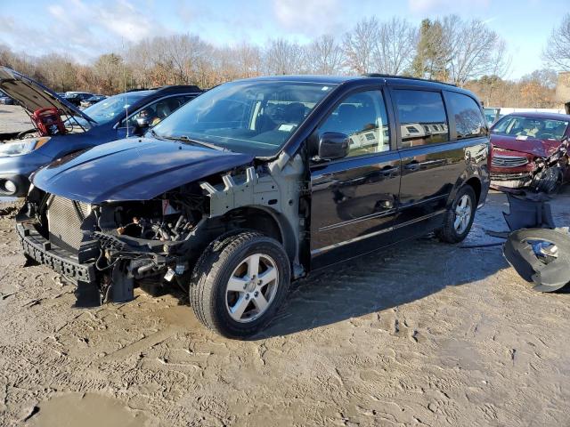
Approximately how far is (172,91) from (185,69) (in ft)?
28.7

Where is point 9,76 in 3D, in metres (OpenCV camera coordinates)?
(-3.54, -1.77, 5.86)

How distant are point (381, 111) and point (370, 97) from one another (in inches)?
6.7

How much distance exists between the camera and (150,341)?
3.29 m

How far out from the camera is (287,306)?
153 inches

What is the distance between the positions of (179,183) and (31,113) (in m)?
4.68

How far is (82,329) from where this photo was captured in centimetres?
342

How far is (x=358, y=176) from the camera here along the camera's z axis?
12.8 feet

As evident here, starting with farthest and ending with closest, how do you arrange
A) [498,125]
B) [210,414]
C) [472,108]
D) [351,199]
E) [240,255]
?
[498,125]
[472,108]
[351,199]
[240,255]
[210,414]

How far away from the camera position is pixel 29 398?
8.70 feet

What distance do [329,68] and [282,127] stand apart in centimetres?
2728

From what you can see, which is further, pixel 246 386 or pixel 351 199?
pixel 351 199

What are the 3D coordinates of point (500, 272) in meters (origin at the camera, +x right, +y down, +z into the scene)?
(2.36, 0.65, 4.98)

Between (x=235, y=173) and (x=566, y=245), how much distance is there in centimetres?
328

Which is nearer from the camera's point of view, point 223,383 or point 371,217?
point 223,383

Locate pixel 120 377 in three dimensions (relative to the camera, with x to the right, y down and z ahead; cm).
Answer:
(-104, 104, 288)

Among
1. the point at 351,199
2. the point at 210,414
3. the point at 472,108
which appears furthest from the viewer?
the point at 472,108

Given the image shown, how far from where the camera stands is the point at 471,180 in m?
5.70

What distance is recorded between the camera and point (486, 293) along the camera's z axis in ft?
14.5

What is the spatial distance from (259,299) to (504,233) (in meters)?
3.38

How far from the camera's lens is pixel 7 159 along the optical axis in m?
5.60

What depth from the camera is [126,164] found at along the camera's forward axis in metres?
3.21

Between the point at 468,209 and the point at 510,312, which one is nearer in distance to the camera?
the point at 510,312
